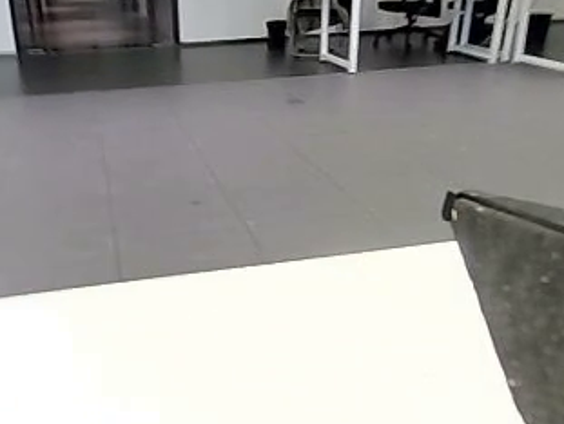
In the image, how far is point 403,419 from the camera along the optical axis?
0.305m

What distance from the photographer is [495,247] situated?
0.295 feet

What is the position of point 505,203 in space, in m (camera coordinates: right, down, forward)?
(0.032, -0.002, 0.089)

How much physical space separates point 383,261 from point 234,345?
14.9cm

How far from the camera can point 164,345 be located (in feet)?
1.115

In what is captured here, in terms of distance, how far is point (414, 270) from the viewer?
0.433 m

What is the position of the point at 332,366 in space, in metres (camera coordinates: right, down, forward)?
(0.027, 0.088, 0.334)

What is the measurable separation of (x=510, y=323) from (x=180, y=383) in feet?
0.839

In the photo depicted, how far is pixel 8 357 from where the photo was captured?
318 millimetres

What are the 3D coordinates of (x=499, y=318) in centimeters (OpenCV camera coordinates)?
(3.2, 1.5, 9.0)

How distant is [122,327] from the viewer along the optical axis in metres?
0.351

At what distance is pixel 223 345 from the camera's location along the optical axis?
13.55 inches

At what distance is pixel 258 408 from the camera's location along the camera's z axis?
302 millimetres

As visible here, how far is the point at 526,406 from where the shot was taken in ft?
0.283
